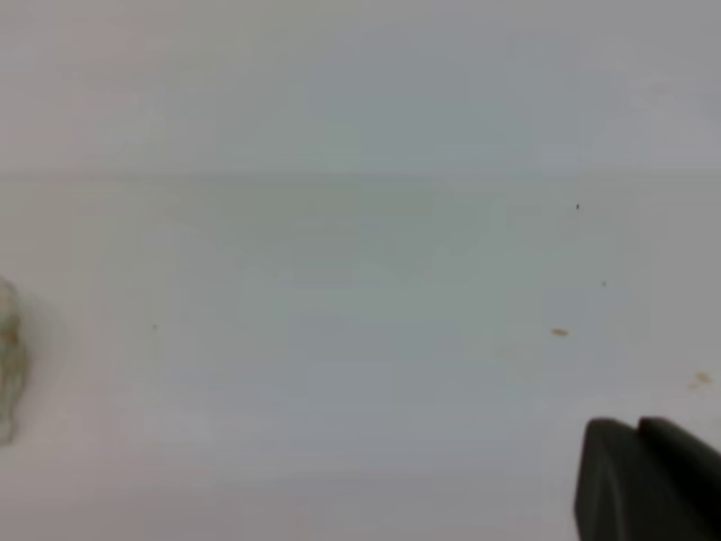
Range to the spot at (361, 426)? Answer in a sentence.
In this image, the depth of the spot at (361, 426) is roughly 38.5 cm.

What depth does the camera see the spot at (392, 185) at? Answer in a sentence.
The distance between the lens and the spot at (392, 185) is 60.7 cm.

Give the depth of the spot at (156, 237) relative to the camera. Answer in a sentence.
Looking through the camera, the spot at (156, 237) is about 52.2 cm away.

